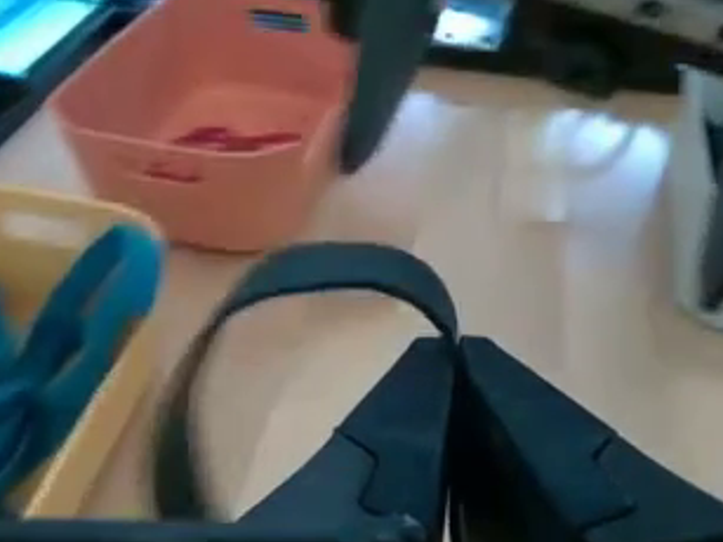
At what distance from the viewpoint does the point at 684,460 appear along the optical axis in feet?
1.150

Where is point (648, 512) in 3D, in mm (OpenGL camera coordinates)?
(22, -19, -59)

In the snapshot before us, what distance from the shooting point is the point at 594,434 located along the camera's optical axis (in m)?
0.074

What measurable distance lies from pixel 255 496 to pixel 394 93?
225 mm

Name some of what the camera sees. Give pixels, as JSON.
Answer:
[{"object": "black rubber band", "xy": [323, 269]}]

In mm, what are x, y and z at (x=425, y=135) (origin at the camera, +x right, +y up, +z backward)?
(47, 99, -551)

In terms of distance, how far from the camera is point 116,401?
32.7cm

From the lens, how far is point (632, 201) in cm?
49.8

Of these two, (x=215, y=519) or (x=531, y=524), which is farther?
(x=215, y=519)

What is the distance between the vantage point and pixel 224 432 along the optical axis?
35.8 centimetres

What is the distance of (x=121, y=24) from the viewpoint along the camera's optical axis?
0.664 m

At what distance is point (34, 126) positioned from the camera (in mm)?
547

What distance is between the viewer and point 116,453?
34.8 centimetres

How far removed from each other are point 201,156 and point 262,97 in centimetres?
19.6

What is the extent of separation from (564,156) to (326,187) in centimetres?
17.2

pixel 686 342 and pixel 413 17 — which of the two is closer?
pixel 413 17

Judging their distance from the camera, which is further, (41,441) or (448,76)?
(448,76)

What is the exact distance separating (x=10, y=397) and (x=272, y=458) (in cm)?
11.4
